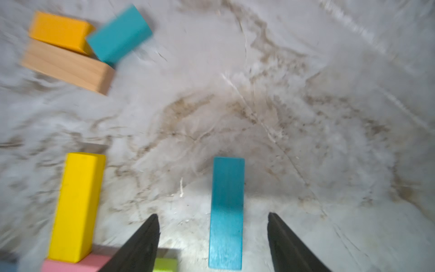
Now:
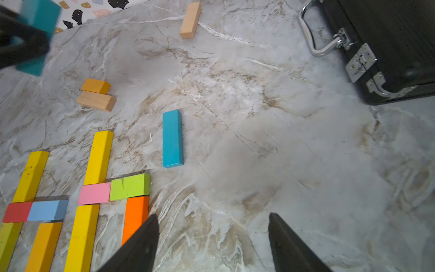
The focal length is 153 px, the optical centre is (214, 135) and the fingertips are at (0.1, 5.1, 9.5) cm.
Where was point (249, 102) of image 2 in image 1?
[368, 178]
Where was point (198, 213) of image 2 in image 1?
out of view
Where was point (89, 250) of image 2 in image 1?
out of view
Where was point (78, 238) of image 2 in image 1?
out of view
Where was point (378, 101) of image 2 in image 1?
out of view
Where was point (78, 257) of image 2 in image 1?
out of view
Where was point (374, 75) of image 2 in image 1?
out of view
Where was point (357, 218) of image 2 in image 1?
out of view
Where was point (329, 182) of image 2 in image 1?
out of view
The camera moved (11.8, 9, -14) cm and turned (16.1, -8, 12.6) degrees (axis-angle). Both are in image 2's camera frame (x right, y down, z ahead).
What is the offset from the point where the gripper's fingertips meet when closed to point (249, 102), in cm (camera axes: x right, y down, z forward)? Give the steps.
In image 1: (368, 178)
Lens distortion: small
With the camera's turn undone = (368, 178) rotated by (-16.1, 8, -12.6) degrees = (453, 192)
Disparity in x = 453 − 249 = 204 px
Pixels from centre = 453 − 214 = 239 px
Depth = (focal length × move right − pixels from centre × move ahead) ÷ disparity = (153 × 11.8 − 239 × (-14)) ÷ 204 = (1805.4 − (-3346)) ÷ 204 = 5151.4 ÷ 204 = 25.3 cm
Right of the camera ≈ 5.9 cm
Down from the camera ≈ -5.0 cm
From the fingertips = (right, down, depth) − fingertips = (5.9, -5.0, 25.3) − (0.1, 5.1, 9.5) = (5.8, -10.1, 15.8) cm
Between the fingers? no
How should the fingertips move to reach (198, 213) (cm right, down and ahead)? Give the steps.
In image 1: out of view, so can't triangulate
Estimated depth ≈ 21.4 cm
Right of the camera ≈ -2.2 cm
Down from the camera ≈ 10.2 cm
From the fingertips = (right, down, depth) − fingertips = (-2.2, 10.2, 21.4) − (0.1, 5.1, 9.5) = (-2.3, 5.1, 11.9) cm
Between the fingers? no
